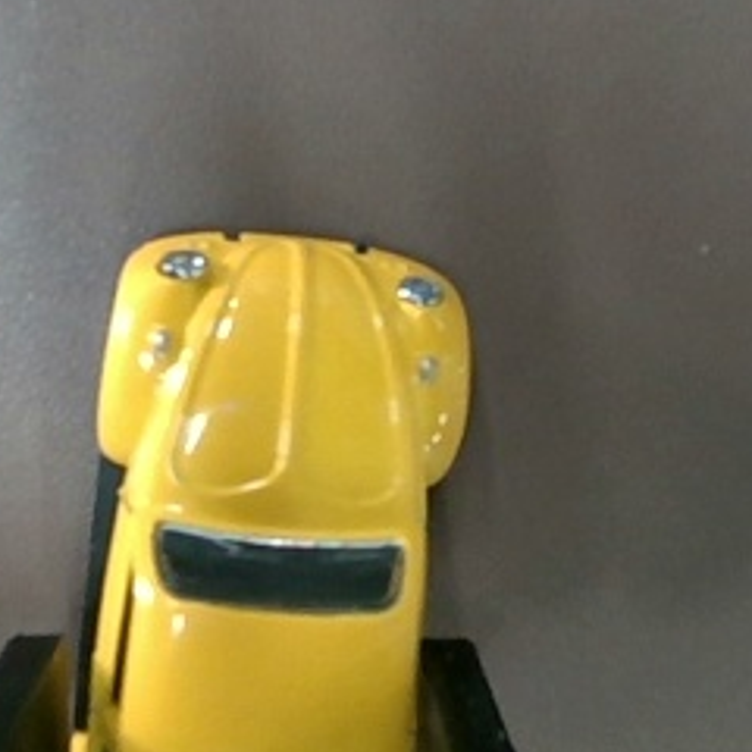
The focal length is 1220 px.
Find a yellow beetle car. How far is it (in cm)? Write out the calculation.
Location: (286, 374)
Endpoints: (93, 598), (418, 627)
Size in pixels = sqrt((418 - 93)^2 + (627 - 598)^2) = 326 px
Real size ≈ 4.1 cm
Depth = focal length * real size / size in pixels = 1220 * 4.1 / 326 = 15.3 cm
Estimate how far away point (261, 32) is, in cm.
17.5
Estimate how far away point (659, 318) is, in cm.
18.0
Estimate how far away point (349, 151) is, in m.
0.176
